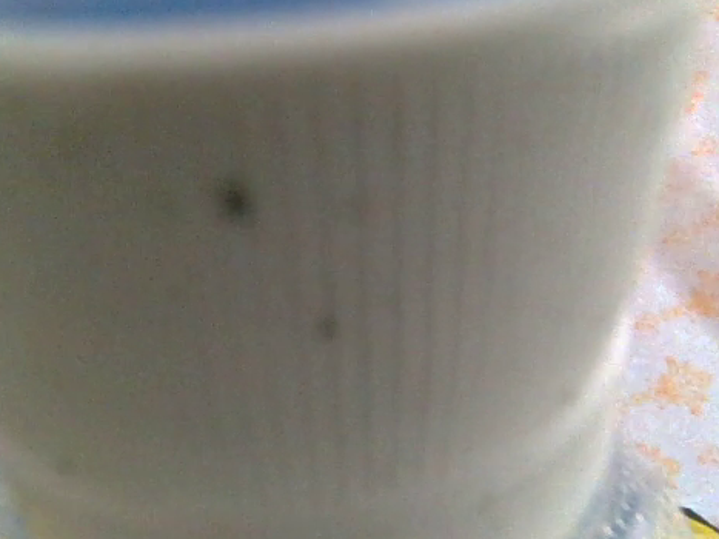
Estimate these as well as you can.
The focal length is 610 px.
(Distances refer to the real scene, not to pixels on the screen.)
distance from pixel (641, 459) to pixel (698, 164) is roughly 31 centimeters
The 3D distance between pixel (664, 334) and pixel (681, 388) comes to 6 centimeters.
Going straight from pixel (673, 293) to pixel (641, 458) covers 17 centimeters.
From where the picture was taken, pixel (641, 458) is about 63 centimeters away.
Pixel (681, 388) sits 62 centimeters from the camera.
